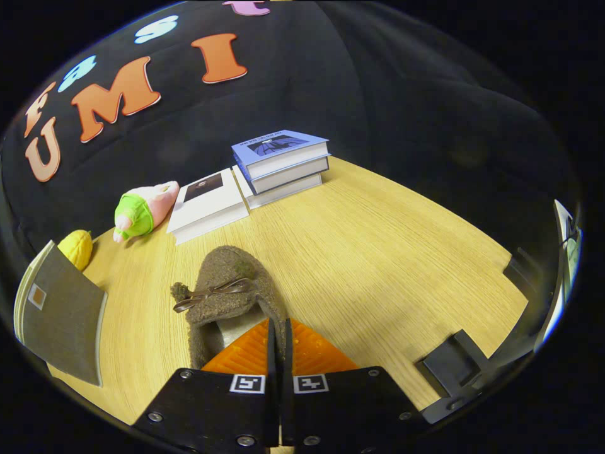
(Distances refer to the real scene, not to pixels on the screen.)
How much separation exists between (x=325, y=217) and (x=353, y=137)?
655mm

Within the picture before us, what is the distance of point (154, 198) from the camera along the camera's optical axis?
0.39 metres

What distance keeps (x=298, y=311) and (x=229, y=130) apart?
70.6 centimetres

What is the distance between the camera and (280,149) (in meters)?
0.37

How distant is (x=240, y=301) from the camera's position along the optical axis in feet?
0.47

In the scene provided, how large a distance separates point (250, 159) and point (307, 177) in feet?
0.39

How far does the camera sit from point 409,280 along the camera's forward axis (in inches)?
7.94

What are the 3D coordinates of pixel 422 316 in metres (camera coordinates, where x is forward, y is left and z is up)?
(0.162, -0.123, -0.098)

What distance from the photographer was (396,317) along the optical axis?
0.17 m

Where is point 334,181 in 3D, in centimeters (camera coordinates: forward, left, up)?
(42.7, -6.9, 11.0)

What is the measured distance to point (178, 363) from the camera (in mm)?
151

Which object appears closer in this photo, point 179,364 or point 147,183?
point 179,364

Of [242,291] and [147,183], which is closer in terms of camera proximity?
[242,291]

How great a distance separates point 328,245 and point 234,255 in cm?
12.7

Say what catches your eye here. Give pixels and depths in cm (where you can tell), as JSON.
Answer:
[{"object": "bench", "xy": [389, 265], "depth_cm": 22.7}, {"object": "white book", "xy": [206, 205], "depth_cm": 38.9}, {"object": "grey notebook", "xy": [61, 312]}, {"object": "brown felt shoe", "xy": [228, 296], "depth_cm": 14.6}, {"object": "yellow toy", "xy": [77, 248]}]

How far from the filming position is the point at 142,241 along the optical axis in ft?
1.30

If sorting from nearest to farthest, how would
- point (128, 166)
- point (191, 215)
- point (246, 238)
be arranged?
1. point (246, 238)
2. point (191, 215)
3. point (128, 166)

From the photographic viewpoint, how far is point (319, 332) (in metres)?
0.18
